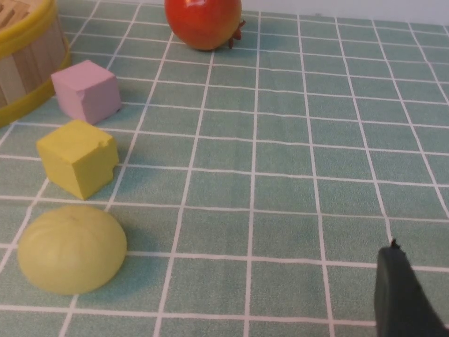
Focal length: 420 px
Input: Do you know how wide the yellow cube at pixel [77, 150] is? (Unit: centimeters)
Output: About 5.3cm.
